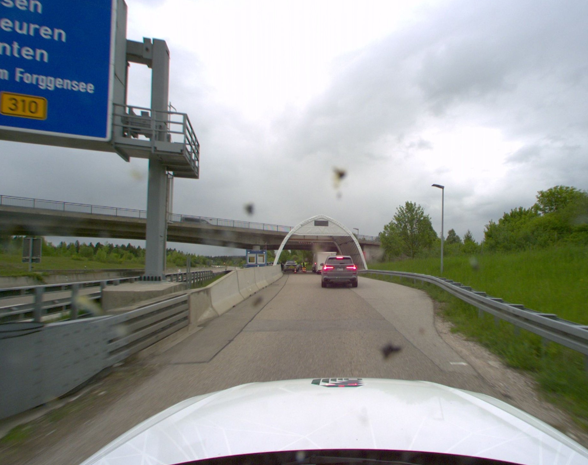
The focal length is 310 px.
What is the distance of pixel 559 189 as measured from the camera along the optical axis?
26038 mm

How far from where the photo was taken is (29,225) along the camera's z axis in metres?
40.1

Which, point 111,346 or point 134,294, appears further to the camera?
point 134,294

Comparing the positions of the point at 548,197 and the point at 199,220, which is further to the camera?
the point at 199,220

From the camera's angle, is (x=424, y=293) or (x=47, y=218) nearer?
(x=424, y=293)

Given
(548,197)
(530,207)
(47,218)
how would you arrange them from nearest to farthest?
1. (548,197)
2. (530,207)
3. (47,218)

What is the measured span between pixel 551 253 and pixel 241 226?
43188 mm

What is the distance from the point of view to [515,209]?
30.3m

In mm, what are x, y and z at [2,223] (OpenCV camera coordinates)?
(-31836, -696, 39050)

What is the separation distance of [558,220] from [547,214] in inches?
94.3

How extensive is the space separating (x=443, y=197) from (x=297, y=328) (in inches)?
662

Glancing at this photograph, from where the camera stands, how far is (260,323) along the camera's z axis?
7.53 m

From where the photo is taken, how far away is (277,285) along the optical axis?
19814 mm

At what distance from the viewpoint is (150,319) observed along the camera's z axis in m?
5.47

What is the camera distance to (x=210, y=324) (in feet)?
25.5

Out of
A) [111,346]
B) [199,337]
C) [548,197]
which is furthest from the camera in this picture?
[548,197]

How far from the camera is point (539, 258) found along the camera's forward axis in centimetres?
1170

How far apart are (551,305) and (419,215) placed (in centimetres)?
4661

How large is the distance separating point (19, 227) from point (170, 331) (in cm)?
4915

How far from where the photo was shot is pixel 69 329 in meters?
3.81

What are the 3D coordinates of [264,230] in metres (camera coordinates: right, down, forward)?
(-4.76, -0.19, 54.96)

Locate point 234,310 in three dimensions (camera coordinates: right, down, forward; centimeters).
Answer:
(-182, 241, 980)

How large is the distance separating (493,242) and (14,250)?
353 ft
